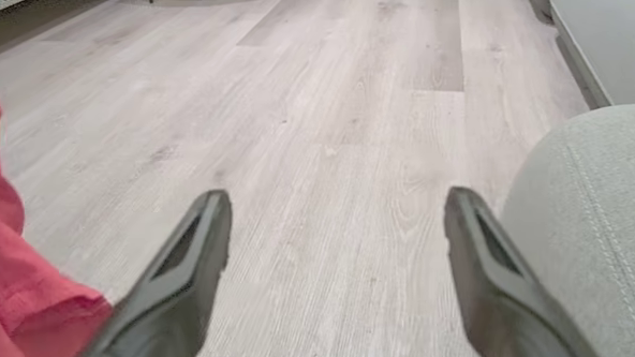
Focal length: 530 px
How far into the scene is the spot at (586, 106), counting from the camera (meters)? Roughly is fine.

Its depth is about 1.25 meters.

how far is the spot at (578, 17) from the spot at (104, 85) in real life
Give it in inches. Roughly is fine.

roughly 50 inches

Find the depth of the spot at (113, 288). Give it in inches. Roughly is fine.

Maybe 33 inches.

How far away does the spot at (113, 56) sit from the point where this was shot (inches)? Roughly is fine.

68 inches.

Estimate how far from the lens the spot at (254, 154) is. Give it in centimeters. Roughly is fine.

Estimated at 115 centimeters.

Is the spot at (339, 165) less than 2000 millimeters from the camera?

Yes

